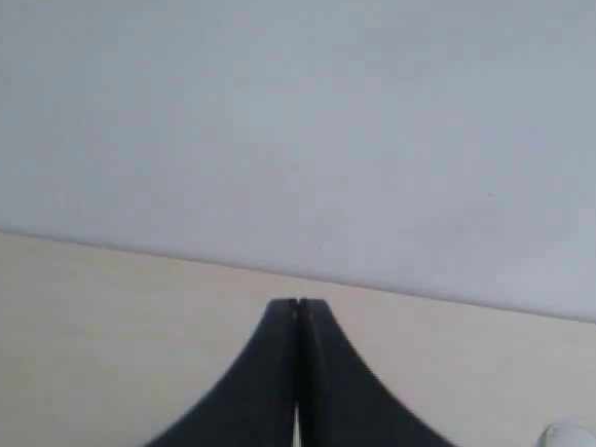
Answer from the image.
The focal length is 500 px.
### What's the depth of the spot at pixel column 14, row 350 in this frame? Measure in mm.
419 millimetres

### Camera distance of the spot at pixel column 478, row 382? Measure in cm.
57.1 centimetres

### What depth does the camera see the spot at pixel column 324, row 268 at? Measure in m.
0.598 metres

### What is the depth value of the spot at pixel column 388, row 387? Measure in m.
0.523 metres

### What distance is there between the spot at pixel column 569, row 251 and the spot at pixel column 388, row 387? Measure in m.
0.283 metres

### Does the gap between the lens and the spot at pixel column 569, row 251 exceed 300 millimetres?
Yes

